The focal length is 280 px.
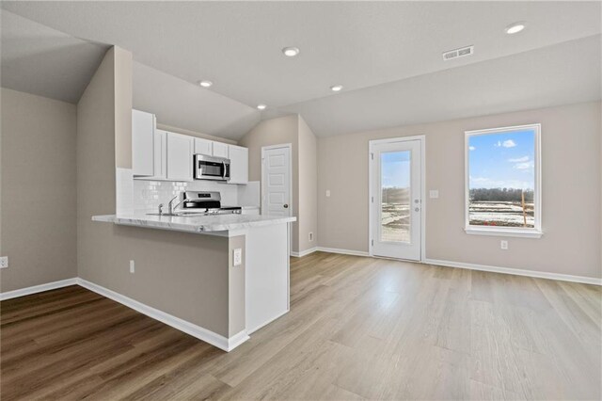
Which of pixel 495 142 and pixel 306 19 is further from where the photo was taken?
pixel 495 142

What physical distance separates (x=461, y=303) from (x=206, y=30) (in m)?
3.72

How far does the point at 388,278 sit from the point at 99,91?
4258 mm

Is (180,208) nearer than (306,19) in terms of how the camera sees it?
No

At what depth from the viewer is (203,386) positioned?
1669 mm

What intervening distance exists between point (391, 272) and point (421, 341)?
1.98 meters

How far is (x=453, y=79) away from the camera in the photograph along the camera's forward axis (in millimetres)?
3678

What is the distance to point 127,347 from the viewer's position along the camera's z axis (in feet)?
6.89

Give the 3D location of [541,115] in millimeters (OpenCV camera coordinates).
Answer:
(3359, -1190, 3887)

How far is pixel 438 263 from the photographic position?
4570 millimetres

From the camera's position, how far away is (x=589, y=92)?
3482mm

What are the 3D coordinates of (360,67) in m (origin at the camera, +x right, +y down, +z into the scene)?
(0.71, -1.57, 3.29)

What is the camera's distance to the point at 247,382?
1.70 meters

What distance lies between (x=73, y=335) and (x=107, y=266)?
98 centimetres

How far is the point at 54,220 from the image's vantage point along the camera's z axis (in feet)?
11.4

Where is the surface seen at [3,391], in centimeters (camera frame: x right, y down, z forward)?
(-175, 112, 164)

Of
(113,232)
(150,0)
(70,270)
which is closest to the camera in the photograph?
(150,0)

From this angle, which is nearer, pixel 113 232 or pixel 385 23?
pixel 385 23

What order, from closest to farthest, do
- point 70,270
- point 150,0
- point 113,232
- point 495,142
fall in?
point 150,0
point 113,232
point 70,270
point 495,142

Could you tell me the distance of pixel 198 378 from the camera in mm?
1737

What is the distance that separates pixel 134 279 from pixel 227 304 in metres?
1.35

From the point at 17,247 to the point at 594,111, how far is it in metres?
7.28

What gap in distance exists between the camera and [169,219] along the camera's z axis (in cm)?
241
